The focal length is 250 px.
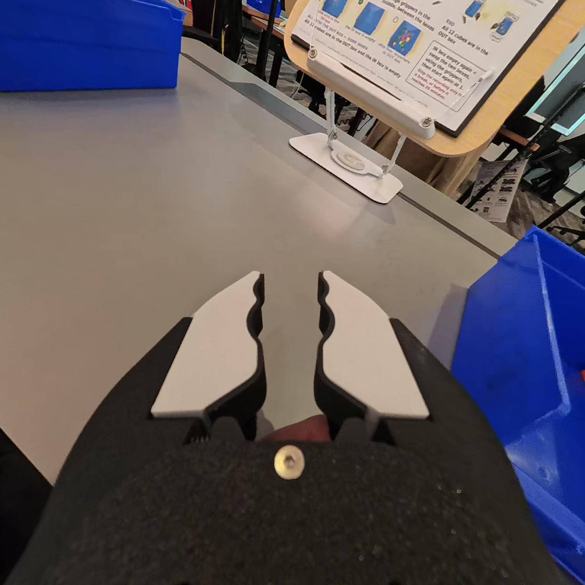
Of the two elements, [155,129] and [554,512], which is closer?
[554,512]

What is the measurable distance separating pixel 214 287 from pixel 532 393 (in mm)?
224

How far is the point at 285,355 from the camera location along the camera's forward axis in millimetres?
199

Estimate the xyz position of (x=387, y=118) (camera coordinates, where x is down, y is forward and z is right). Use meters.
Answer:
(-0.249, 0.350, 0.136)

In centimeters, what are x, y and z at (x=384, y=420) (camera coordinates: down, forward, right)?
(3.2, 6.1, 2.3)

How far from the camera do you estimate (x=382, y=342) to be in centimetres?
8.3

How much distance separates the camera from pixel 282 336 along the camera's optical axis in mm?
208

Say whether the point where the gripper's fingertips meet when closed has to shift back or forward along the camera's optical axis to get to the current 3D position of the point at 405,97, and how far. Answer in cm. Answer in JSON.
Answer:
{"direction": "forward", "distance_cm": 19.2}

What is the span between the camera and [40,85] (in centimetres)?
30.3

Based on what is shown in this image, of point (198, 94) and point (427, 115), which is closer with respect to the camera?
point (427, 115)

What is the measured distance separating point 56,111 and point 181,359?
40.6 centimetres

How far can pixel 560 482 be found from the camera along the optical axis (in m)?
0.208

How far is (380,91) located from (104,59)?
38.1 centimetres

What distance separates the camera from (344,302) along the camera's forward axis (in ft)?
0.335

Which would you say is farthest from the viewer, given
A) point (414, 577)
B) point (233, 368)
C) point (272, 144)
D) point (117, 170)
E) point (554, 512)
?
point (272, 144)

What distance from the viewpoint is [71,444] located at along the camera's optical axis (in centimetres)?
12.7

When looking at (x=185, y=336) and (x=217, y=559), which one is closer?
(x=217, y=559)

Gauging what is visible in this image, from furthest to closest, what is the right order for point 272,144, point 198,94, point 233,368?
point 198,94 > point 272,144 > point 233,368

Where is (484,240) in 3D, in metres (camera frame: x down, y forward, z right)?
(-0.105, 0.497, 0.389)

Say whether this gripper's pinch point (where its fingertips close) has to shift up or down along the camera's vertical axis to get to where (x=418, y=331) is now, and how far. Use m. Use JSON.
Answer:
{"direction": "down", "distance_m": 0.052}

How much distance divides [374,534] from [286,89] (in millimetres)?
4372

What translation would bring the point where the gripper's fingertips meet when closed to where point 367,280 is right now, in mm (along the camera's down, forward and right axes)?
(-5, 151, 91)

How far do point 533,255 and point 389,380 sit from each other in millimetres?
275

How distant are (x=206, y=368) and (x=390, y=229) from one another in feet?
1.279

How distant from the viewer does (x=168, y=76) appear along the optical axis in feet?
1.398

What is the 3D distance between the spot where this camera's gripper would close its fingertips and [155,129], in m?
0.353

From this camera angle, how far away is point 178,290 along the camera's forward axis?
7.97 inches
